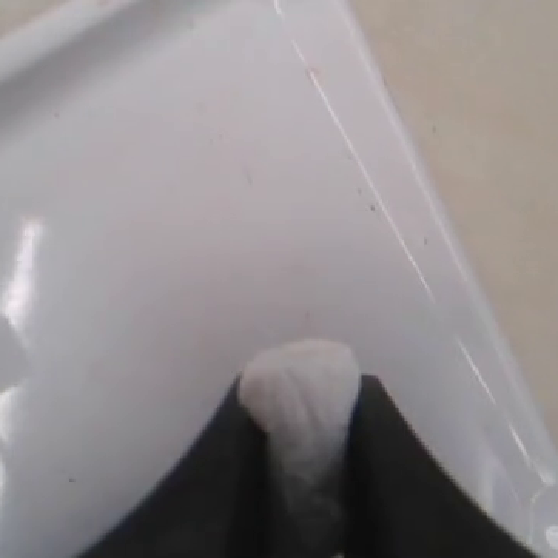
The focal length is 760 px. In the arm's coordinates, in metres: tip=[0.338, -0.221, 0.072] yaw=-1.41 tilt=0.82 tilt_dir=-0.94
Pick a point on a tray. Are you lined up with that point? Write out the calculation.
Tray: pixel (119, 168)
Where the gripper would land, going straight down: (87, 360)
Gap right in the picture ≈ 0.009 m
Gap up in the picture ≈ 0.044 m
Picture right, in the arm's axes = (cos(yaw), sin(yaw)) = (cos(-1.41), sin(-1.41)) = (0.160, -0.987)
Picture up, in the arm's axes = (-sin(yaw), cos(yaw)) = (0.987, 0.160)
Move = gap right × picture right + gap up × picture up = 0.009 × (0.160, -0.987) + 0.044 × (0.987, 0.160) = (0.045, -0.002) m
Goal = tip + move = (0.338, -0.221) + (0.045, -0.002) = (0.383, -0.223) m
Length of the move = √(0.045² + (-0.002)²) = 0.045 m
Lined up (within 0.02 m)? 0.045 ≥ 0.02, so no
